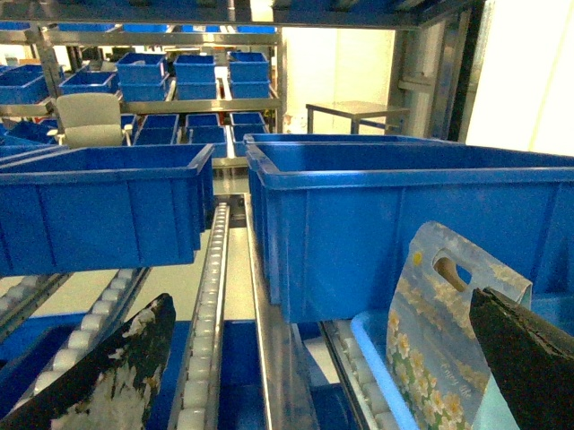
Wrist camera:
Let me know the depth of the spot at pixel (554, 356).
roughly 2.9in
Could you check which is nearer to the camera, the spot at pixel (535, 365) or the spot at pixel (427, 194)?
the spot at pixel (535, 365)
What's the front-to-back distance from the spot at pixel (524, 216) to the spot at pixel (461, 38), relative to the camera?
roughly 15.2in
